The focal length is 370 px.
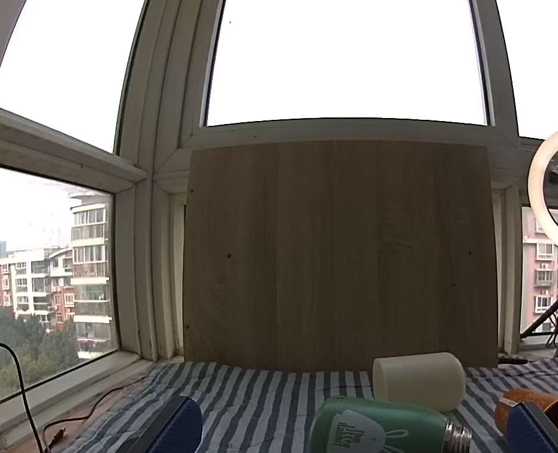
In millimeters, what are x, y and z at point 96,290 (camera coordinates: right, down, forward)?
(-350, 104, 629)

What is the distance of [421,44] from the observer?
69.0cm

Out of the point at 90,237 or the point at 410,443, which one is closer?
the point at 410,443

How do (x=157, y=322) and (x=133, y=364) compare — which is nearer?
(x=133, y=364)

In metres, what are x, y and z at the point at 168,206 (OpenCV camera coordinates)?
(-0.226, -0.046, 0.728)

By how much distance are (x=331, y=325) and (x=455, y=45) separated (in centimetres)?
64.8

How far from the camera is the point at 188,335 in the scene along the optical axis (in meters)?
0.62

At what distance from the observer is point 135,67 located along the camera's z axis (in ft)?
2.33

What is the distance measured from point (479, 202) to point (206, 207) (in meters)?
0.48

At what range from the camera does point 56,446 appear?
0.992ft

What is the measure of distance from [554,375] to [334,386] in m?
0.34

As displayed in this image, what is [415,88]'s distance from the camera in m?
0.68

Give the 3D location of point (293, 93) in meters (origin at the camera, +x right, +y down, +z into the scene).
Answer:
(0.020, -0.274, 0.725)

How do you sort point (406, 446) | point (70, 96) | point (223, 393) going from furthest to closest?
point (70, 96)
point (223, 393)
point (406, 446)

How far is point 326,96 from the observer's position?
0.71 meters

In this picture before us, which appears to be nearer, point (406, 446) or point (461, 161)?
point (406, 446)

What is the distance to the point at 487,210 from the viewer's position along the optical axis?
0.57m

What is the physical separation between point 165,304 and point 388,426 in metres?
0.56

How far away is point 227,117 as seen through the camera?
74.5 centimetres

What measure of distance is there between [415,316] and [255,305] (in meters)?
0.27

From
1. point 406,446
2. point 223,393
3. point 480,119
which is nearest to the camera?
point 406,446

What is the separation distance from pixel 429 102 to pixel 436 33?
0.18 meters

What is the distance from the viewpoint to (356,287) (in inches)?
22.88
